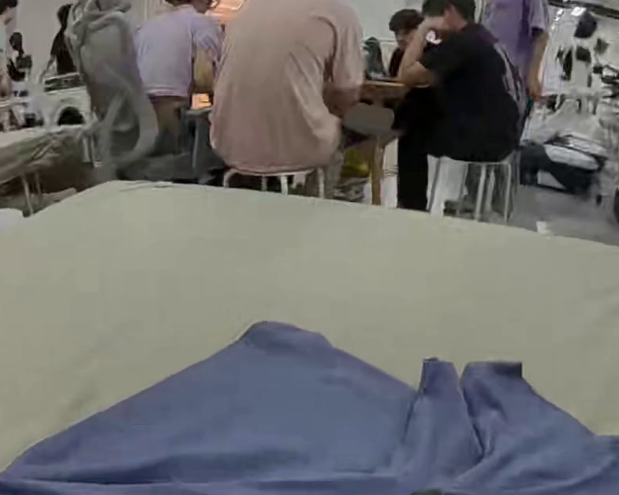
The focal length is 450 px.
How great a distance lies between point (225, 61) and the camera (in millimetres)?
1396

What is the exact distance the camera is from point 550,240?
0.849m

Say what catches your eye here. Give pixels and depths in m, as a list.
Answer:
- shirt [226,494]: 0.314 m

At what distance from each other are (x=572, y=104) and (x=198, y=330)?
3.619 m

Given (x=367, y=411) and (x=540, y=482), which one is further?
(x=367, y=411)

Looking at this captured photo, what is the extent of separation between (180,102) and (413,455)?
1774 millimetres

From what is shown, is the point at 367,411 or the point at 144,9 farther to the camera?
the point at 144,9

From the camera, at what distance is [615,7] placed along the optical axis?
5.492m

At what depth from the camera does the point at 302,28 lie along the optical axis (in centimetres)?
131.3

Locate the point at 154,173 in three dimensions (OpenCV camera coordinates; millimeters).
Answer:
(-642, -304, 1791)

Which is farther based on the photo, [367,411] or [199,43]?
[199,43]

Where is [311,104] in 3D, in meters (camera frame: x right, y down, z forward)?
(-0.009, -0.457, 1.419)

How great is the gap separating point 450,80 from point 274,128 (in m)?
0.820

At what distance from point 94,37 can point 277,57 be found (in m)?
0.756

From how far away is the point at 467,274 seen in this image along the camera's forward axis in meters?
0.683

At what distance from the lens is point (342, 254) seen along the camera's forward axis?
30.02 inches

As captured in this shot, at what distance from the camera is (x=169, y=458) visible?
350 mm

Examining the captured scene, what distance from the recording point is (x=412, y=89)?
1.896 metres
